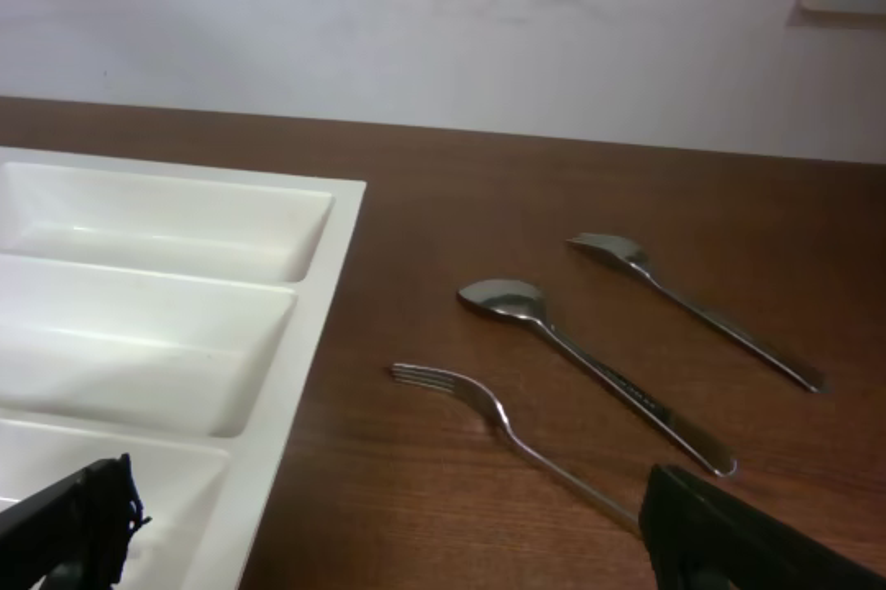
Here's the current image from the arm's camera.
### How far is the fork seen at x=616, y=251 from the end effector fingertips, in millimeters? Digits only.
357

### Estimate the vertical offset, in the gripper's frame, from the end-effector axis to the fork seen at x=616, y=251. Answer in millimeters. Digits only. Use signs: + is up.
-66

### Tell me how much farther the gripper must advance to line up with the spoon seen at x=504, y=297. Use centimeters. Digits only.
25.1

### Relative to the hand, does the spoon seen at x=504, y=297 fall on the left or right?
right

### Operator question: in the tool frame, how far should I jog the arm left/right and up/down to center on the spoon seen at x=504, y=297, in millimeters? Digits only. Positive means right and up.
79, -79

